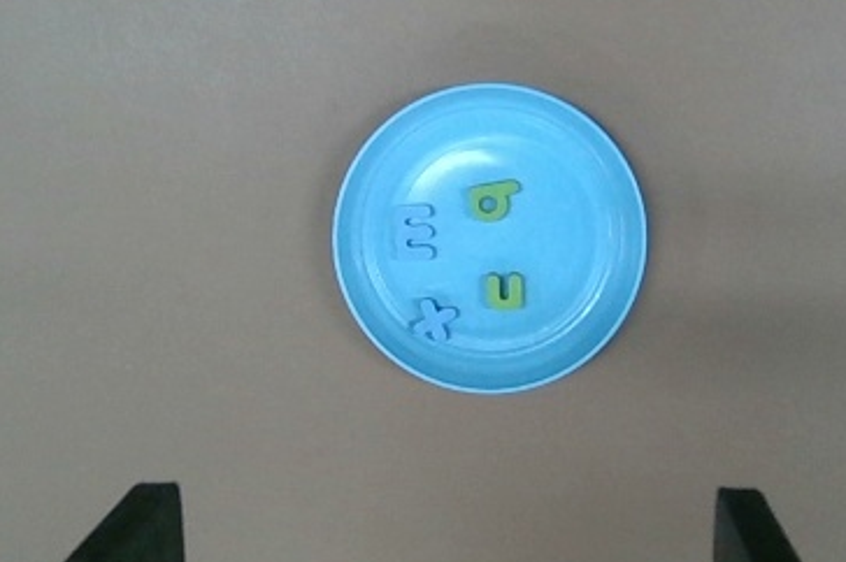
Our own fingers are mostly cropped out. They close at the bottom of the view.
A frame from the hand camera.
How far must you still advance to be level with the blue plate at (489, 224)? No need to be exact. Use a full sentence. For the fingertips to be even with the blue plate at (489, 224), the arm must advance 0.43 m.
